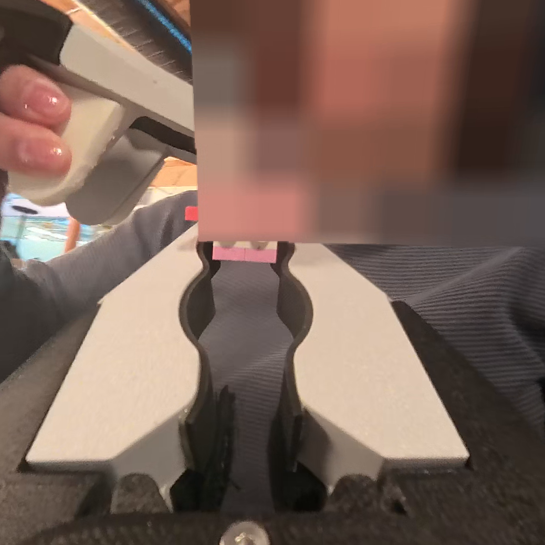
**In this picture, how far from the camera is the surface at column 69, row 374? Use a full sentence.**
The z-distance from the camera to the surface at column 69, row 374 is 7.5 cm.

**i need the depth for the surface at column 237, row 408
Use a full sentence.**
The surface at column 237, row 408 sits 31.6 cm from the camera.

**Quick one: how much further out is the surface at column 100, row 167 than the surface at column 313, row 344? Use a full sentence.**
Measured from the camera, the surface at column 100, row 167 sits behind the surface at column 313, row 344 by 8.6 cm.

